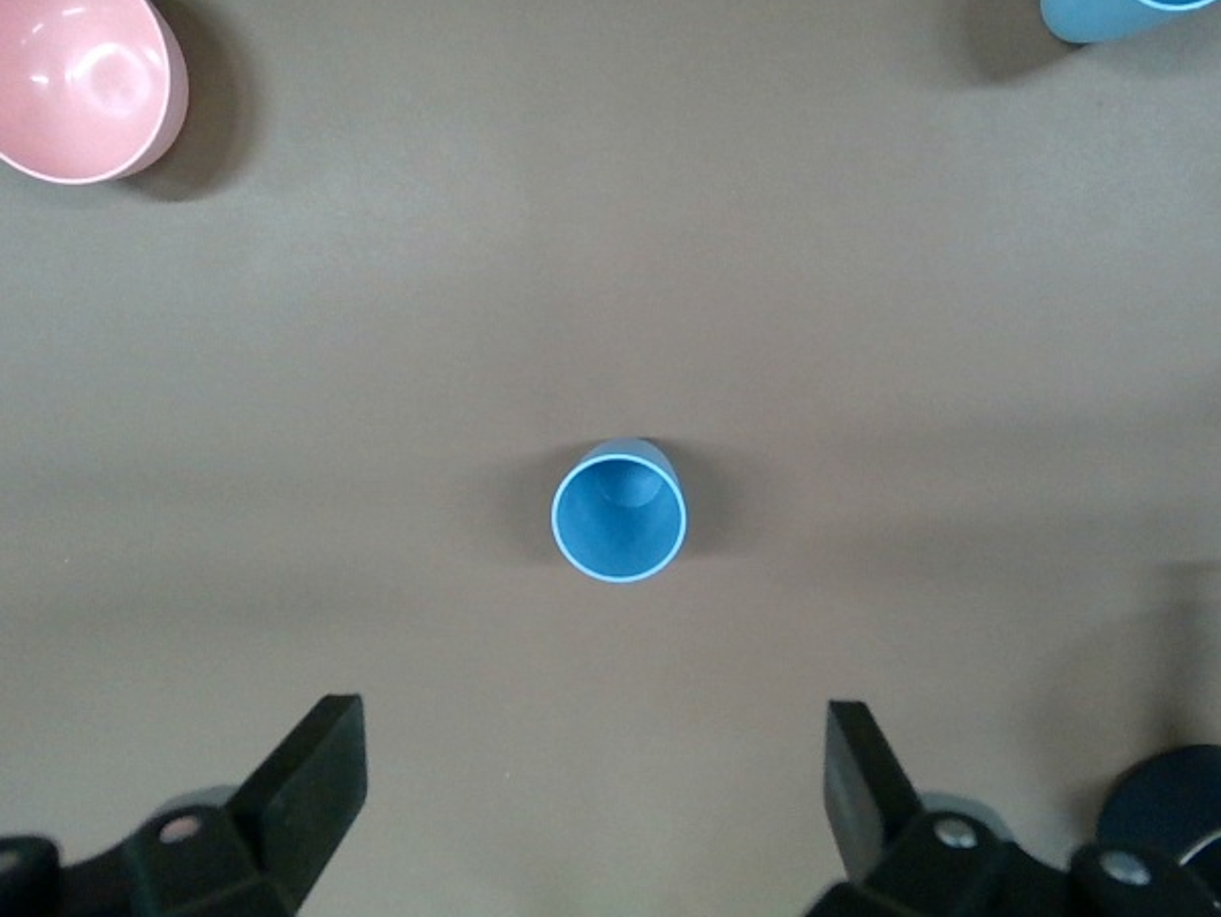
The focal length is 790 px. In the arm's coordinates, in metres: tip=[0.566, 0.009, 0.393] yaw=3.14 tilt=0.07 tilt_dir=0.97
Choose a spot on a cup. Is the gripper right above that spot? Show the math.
Cup: pixel (619, 516)
Spot straight below the gripper: (654, 422)
Error right in the image: about -0.025 m
Error up in the image: about -0.063 m
Image right, in the arm's axes = (cos(yaw), sin(yaw)) = (cos(3.14), sin(3.14)) = (-1.000, 0.002)
Image up, in the arm's axes = (-sin(yaw), cos(yaw)) = (-0.002, -1.000)
Move = error right * image right + error up * image up = -0.025 * (-1.000, 0.002) + (-0.063) * (-0.002, -1.000) = (0.025, 0.063) m
Target = tip + move = (0.566, 0.009) + (0.025, 0.063) = (0.591, 0.072) m
Length of the move = sqrt(0.025^2 + 0.063^2) = 0.068 m
Lined up (within 0.02 m)? 0.068 >= 0.02, so no
